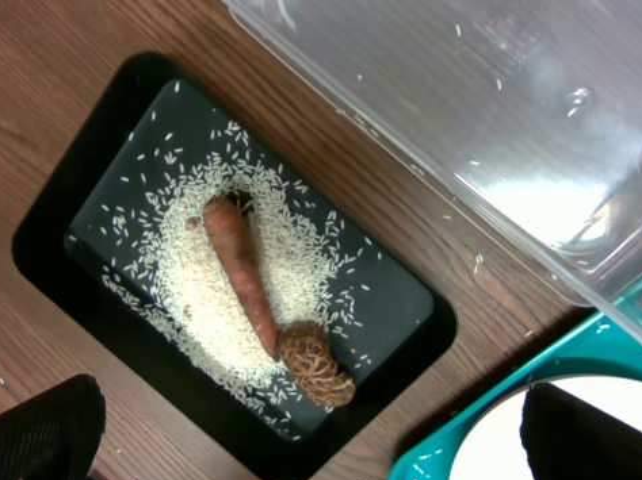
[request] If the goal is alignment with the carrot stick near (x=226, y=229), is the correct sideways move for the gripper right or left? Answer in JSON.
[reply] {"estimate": "left"}
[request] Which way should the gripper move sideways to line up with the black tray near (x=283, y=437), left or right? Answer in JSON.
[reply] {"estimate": "left"}
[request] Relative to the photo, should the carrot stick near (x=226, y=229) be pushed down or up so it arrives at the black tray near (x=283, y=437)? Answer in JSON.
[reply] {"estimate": "down"}
